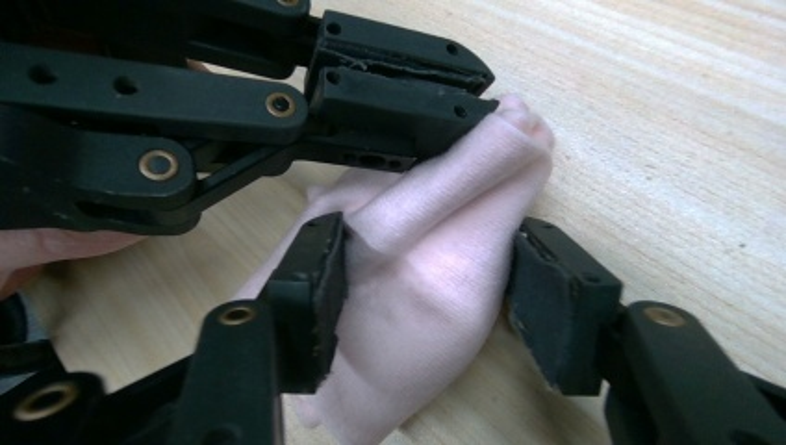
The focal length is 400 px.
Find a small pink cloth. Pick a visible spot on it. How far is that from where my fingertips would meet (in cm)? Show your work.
Where the fingertips would meet: pixel (424, 245), depth ≈ 11.2 cm
Small pink cloth: pixel (434, 217), depth ≈ 8.2 cm
Forward = object depth - fingertip depth = 8.2 - 11.2 = -3.0 cm
Right of the fingertips ≈ 0.0 cm
Down from the fingertips ≈ -0.7 cm
Total distance = √(forward² + right² + down²) = √((-3.0)² + 0.0² + (-0.7)²) = 3.1 cm
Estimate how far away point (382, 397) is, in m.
0.088
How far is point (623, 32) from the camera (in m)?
0.119
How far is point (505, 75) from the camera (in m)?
0.127
